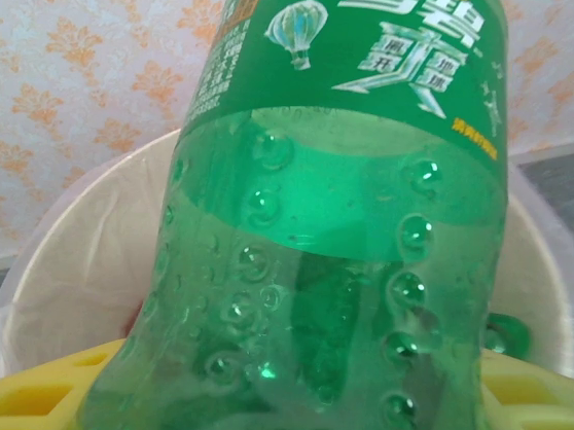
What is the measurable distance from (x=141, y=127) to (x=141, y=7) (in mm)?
149

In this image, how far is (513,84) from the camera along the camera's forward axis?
57.6 centimetres

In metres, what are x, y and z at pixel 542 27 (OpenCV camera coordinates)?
(0.329, -0.242, 0.518)

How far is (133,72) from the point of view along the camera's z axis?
1.503 feet

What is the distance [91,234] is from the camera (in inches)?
9.77

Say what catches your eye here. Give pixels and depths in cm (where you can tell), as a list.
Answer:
- green bottle (344, 215)
- bin (66, 255): 23.1 cm

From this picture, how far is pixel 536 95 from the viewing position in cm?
59.8

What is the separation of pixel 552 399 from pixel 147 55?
1.574 ft

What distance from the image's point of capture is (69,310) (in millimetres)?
227

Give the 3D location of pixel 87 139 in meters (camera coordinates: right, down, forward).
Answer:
(-0.256, -0.097, 0.509)

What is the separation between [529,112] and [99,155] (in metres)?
0.632

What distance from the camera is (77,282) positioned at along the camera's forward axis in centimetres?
23.8

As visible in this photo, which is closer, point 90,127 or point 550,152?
point 90,127

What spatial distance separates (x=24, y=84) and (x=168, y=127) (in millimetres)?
165

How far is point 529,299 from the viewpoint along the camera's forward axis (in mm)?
191

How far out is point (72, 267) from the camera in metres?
0.235

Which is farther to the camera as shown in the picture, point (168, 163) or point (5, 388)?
point (168, 163)

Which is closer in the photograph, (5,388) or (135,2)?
(5,388)
